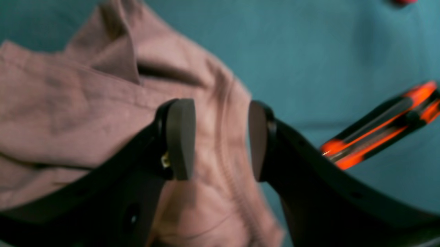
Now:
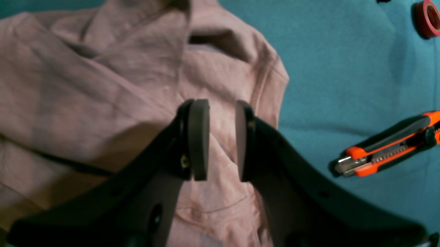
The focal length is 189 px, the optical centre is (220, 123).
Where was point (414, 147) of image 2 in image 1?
[402, 129]
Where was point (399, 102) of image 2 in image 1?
[379, 82]
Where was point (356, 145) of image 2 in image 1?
[333, 138]
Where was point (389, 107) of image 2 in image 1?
[367, 91]
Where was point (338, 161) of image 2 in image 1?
hidden
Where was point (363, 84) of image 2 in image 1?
[331, 74]
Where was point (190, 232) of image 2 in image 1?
out of view
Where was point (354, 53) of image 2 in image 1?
[314, 43]
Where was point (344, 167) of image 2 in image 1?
hidden
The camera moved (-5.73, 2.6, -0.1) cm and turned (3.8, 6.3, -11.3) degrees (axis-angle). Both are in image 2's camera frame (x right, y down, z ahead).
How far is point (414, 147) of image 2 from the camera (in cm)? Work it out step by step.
Same point in image 1: (402, 129)
Lens distortion: small
With the camera's turn undone = (402, 129) rotated by (-3.8, -6.3, 11.3) degrees = (362, 171)
Shift in x = 362 - 414 = -52 px
Pixels from centre = 362 - 220 = 142 px
Depth = (focal length × move right - pixels from centre × move ahead) / shift = (189 × (-5.73) - 142 × (-0.1)) / (-52) = (-1082.97 - (-14.2)) / (-52) = -1068.77 / (-52) = 20.6 cm
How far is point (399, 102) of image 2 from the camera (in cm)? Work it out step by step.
Same point in image 1: (379, 82)
Lens distortion: small
With the camera's turn undone = (379, 82) rotated by (-3.8, -6.3, 11.3) degrees = (349, 125)
Shift in x = 349 - 399 = -50 px
Pixels from centre = 349 - 220 = 129 px
Depth = (focal length × move right - pixels from centre × move ahead) / shift = (189 × (-5.73) - 129 × (-0.1)) / (-50) = (-1082.97 - (-12.9)) / (-50) = -1070.07 / (-50) = 21.4 cm
